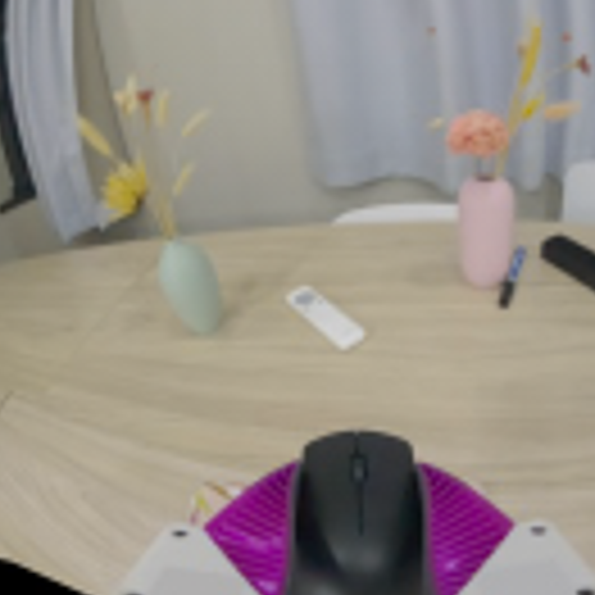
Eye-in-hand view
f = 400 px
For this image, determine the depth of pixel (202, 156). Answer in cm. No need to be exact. about 118 cm
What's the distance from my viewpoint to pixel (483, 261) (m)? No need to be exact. about 0.45 m
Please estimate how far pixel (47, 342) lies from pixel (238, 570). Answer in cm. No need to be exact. about 70 cm
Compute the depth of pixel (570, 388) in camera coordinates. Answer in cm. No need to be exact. about 32 cm
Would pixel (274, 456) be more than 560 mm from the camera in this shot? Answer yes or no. no
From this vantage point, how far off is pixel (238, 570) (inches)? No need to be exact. about 3 in
